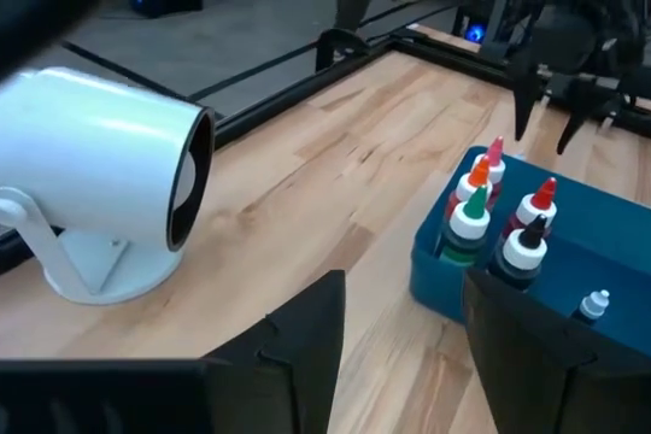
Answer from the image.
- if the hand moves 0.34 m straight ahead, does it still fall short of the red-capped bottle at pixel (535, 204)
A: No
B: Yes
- A
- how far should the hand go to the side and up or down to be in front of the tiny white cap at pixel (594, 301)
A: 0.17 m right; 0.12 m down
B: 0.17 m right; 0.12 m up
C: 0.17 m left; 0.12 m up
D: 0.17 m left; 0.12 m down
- A
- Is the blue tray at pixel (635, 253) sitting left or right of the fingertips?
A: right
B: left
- A
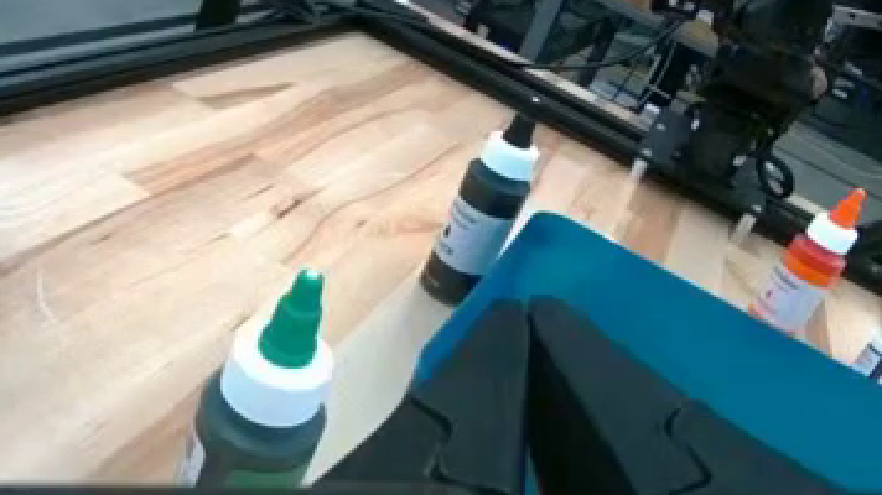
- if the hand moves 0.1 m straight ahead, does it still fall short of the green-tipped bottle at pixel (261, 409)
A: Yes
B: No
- B
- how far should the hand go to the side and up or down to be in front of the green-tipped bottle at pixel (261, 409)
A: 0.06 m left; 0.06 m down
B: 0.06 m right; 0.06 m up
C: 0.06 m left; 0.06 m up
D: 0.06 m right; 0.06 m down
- A
